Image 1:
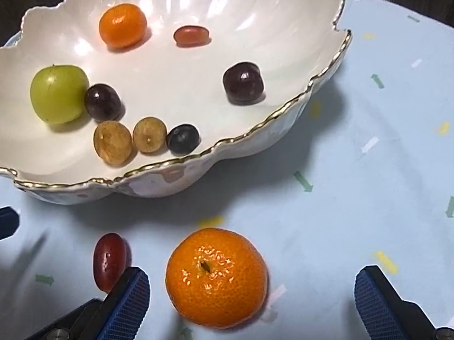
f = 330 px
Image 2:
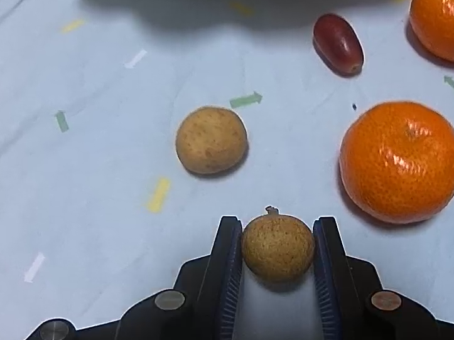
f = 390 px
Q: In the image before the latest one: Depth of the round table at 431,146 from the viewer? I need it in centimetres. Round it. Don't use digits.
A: nineteen centimetres
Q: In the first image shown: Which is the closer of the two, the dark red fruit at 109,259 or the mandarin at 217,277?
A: the mandarin
